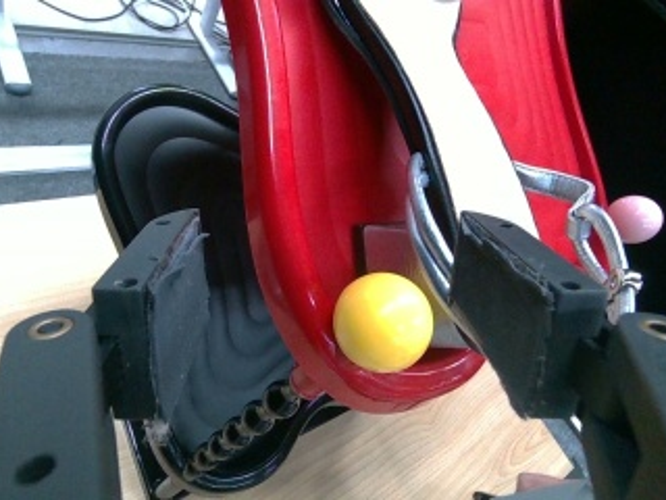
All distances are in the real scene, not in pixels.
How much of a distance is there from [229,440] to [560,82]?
0.317 meters

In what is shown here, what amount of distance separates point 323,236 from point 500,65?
174mm

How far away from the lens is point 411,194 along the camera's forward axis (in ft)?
0.430

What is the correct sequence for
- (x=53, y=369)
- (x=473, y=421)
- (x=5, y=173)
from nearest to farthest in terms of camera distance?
(x=53, y=369) → (x=473, y=421) → (x=5, y=173)

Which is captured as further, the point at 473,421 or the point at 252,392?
the point at 473,421

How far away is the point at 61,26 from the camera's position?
1.490 m

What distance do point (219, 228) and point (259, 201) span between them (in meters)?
0.233

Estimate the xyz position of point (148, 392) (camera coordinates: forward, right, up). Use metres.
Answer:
(0.077, -0.032, -0.025)

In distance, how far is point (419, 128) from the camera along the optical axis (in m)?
0.151

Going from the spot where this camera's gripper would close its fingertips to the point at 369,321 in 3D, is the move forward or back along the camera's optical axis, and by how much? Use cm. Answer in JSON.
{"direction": "forward", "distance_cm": 2.9}

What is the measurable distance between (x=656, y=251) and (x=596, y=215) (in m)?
1.080

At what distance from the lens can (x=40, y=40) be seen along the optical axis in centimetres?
141.0

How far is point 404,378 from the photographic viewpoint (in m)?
0.169

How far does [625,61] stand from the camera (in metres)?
0.979

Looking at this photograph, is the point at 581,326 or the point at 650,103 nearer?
the point at 581,326

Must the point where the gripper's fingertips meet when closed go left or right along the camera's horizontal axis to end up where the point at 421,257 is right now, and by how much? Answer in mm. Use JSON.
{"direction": "right", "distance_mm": 24}

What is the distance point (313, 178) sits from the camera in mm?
169

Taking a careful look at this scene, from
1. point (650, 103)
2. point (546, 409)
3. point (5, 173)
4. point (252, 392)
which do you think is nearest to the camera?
point (546, 409)

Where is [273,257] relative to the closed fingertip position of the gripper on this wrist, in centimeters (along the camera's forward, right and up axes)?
(4.3, -1.7, -0.7)

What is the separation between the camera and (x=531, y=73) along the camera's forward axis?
0.298 metres

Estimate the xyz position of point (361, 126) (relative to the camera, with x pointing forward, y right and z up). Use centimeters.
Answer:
(18.7, 1.1, 5.1)

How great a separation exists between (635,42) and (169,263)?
117.0 centimetres

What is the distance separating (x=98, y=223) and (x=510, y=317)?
49.4cm

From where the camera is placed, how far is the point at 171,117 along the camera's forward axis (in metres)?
0.331

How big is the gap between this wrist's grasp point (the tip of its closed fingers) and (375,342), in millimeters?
46

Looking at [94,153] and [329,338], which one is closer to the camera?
[329,338]

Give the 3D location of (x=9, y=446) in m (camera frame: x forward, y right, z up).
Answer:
(0.048, -0.037, -0.022)
